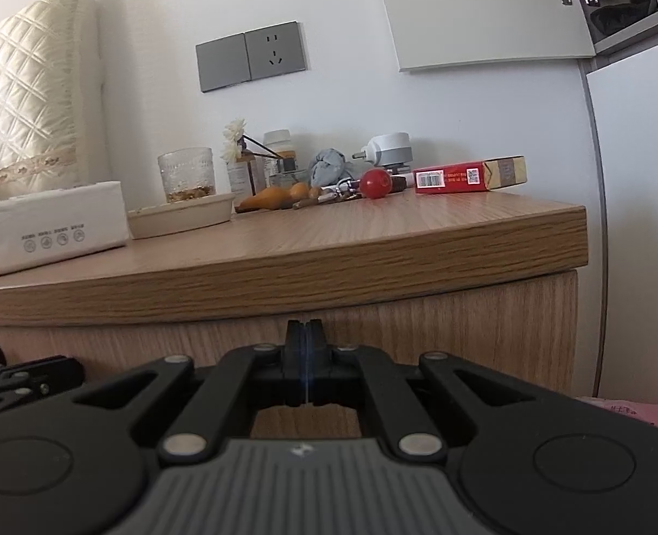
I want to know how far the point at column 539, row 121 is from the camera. I'd estimate 559mm.
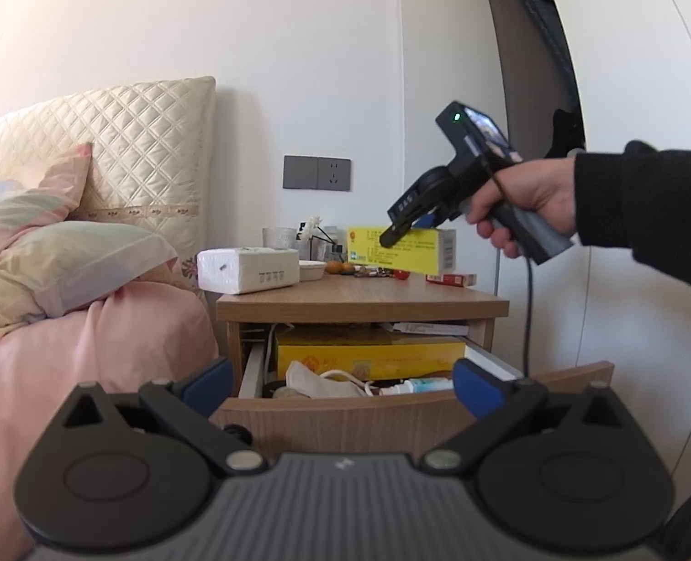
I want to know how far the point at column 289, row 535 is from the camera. I'd estimate 40mm.
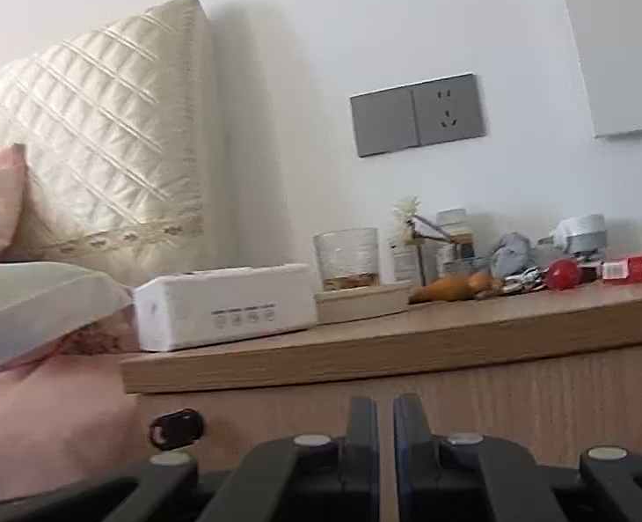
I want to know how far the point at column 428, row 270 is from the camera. I'd estimate 802mm.
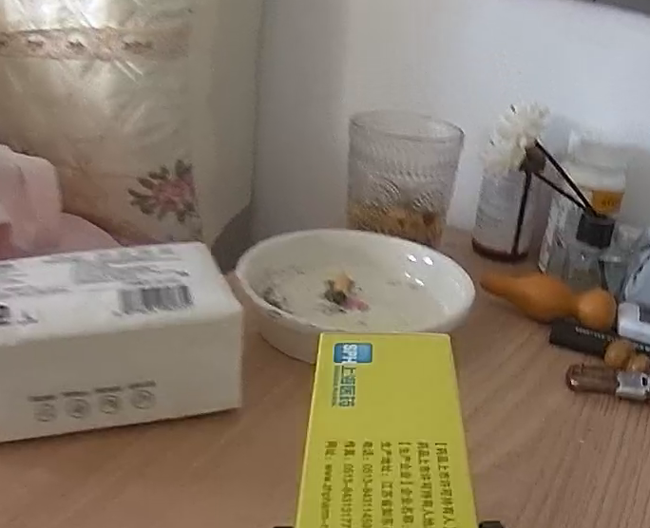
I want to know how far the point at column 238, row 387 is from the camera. I'd estimate 316mm.
